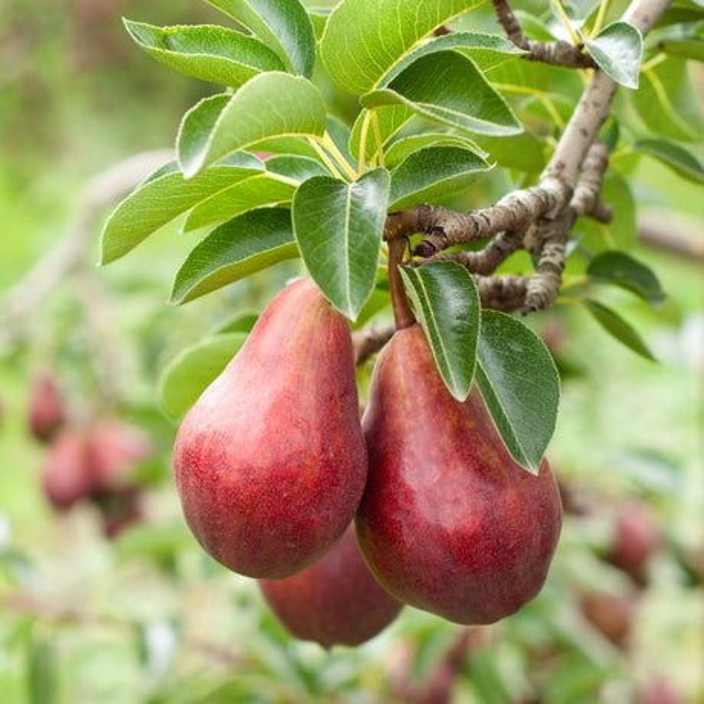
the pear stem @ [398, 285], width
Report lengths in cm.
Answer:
0.5cm.
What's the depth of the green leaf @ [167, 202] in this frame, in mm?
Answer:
558mm.
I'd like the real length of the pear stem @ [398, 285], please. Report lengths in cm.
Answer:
3.2cm.
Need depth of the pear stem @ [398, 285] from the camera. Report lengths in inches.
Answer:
22.7in.
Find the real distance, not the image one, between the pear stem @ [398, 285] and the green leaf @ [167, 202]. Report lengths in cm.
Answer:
8.6cm.
